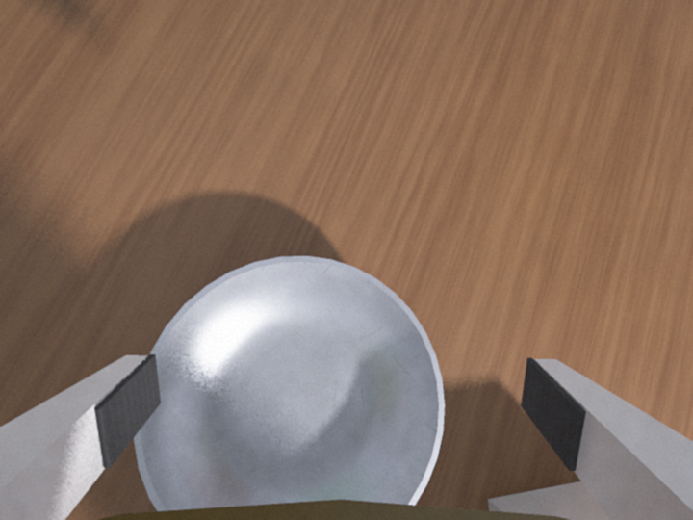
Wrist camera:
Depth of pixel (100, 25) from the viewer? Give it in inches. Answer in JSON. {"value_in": 9.1}
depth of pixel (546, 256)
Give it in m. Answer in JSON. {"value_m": 0.257}
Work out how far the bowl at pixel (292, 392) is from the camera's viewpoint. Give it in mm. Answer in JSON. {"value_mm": 212}
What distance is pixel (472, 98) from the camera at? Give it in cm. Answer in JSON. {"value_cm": 26.7}
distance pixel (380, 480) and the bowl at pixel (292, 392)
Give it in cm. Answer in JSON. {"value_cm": 6.5}
